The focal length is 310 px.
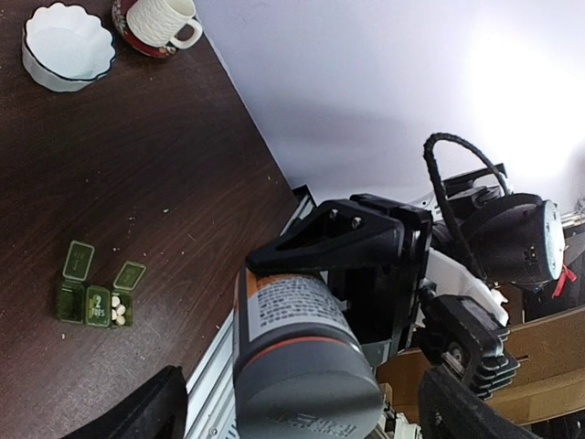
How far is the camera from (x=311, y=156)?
762mm

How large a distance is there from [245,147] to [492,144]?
0.573 m

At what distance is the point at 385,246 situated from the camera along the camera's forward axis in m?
0.154

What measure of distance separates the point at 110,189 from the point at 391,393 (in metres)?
2.838

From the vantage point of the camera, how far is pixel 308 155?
760mm

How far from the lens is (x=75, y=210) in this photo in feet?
0.936

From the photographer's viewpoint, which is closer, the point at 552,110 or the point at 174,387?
the point at 174,387

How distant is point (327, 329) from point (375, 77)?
662mm

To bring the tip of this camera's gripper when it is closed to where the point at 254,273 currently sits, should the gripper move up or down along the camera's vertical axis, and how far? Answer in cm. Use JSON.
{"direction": "up", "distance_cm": 3.2}

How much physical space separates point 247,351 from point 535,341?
10.078 ft

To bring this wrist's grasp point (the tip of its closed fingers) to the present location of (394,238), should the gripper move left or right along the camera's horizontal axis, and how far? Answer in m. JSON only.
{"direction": "right", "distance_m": 0.047}

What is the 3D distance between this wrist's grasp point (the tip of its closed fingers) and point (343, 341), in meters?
0.021

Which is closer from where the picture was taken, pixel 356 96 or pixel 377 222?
pixel 377 222

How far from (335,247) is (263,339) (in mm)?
65

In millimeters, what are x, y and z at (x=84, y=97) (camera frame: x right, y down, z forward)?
(-289, -176, 317)

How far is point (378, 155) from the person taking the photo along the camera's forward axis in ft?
2.345

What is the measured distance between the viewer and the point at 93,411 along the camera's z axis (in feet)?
0.762

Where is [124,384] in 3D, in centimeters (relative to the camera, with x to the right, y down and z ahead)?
(-19.7, 17.4, 27.6)

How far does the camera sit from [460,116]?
0.610 m

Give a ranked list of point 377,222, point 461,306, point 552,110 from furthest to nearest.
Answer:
point 552,110
point 377,222
point 461,306

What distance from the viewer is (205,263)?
1.466 ft

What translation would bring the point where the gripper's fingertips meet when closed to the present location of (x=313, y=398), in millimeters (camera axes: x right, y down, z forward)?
(3, -1, -8)

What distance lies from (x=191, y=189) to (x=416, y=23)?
57.7 cm

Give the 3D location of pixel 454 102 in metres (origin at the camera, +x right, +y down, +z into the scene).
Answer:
(0.349, -0.285, 0.598)

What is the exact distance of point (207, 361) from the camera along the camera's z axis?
0.389 metres

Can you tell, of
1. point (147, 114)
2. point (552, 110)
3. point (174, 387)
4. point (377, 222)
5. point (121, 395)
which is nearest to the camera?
point (174, 387)

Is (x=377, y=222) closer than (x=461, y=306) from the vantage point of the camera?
No
